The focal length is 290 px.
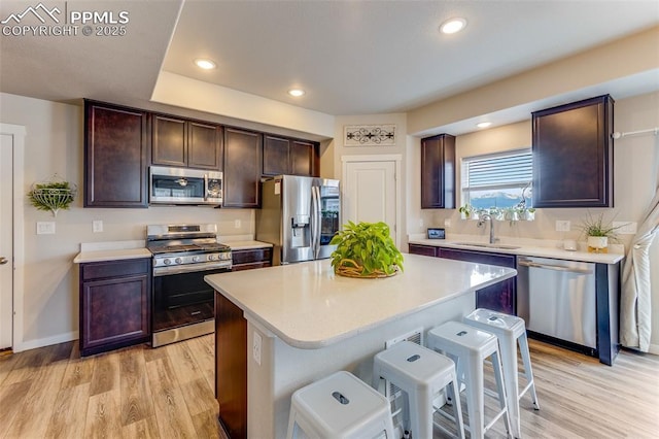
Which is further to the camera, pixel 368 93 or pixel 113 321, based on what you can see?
pixel 368 93

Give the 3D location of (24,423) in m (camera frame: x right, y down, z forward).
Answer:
(-1.90, 1.27, 1.81)

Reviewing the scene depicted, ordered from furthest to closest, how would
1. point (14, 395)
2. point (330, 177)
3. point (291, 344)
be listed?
point (330, 177), point (14, 395), point (291, 344)

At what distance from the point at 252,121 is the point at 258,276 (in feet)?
7.65

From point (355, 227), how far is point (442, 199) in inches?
104

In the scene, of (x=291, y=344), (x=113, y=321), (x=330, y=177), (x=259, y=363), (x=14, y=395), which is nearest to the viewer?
(x=291, y=344)

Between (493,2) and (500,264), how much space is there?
2406 mm

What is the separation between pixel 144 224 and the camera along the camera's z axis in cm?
334

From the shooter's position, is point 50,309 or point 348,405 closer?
point 348,405

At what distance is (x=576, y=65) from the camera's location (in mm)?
2629

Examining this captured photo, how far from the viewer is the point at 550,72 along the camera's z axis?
2775 mm

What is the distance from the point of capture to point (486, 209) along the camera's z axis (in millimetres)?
3912

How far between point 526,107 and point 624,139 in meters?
0.92

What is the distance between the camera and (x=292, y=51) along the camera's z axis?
8.40ft

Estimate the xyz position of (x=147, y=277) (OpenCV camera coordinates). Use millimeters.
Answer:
(-1794, 574, 2863)

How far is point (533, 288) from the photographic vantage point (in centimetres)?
294

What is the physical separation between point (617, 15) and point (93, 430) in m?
4.48

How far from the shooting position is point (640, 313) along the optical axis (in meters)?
2.59

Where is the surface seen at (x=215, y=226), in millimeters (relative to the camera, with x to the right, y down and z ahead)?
(-1477, 87, 3766)

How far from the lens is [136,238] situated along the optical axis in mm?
3291

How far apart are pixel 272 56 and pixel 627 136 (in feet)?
11.4

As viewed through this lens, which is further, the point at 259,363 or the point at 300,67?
the point at 300,67

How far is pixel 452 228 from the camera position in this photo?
4.28 meters
